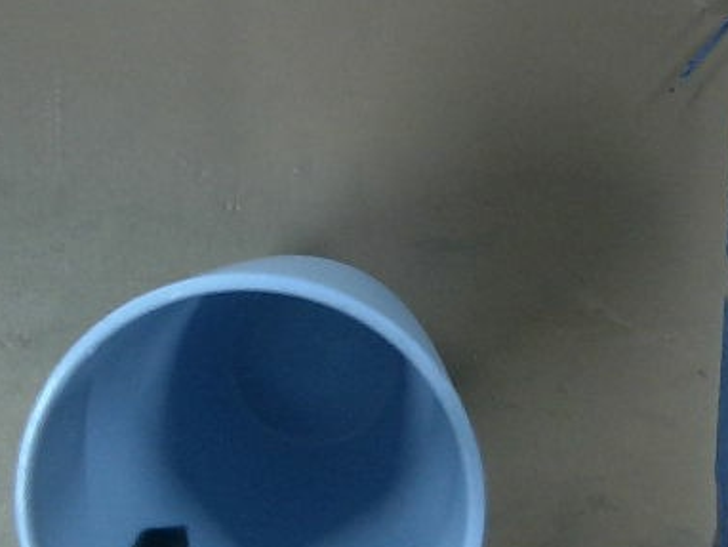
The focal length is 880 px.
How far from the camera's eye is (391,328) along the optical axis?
14.5 centimetres

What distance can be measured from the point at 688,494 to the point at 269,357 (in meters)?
0.125

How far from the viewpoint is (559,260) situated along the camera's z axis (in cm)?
24.3

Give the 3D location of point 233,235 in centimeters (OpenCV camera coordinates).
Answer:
(-3.6, -1.1, 24.8)

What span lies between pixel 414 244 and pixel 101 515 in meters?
0.109

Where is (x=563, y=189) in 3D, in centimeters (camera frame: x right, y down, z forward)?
(5.5, -2.3, 24.0)

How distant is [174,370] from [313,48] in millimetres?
93

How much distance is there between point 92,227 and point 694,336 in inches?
6.74

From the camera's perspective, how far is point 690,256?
241 mm

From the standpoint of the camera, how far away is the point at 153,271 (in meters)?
0.251

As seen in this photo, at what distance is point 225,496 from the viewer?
222mm

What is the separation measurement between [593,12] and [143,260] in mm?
142

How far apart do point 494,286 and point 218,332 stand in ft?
0.256

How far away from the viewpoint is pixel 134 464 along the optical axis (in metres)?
0.197

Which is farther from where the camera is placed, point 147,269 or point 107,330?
point 147,269

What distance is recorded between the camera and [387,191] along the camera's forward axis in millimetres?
243

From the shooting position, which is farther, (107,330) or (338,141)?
(338,141)

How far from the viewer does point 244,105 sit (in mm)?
242

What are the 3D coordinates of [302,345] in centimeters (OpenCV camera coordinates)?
(-1.7, 2.0, 24.9)

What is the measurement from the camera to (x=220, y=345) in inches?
9.77
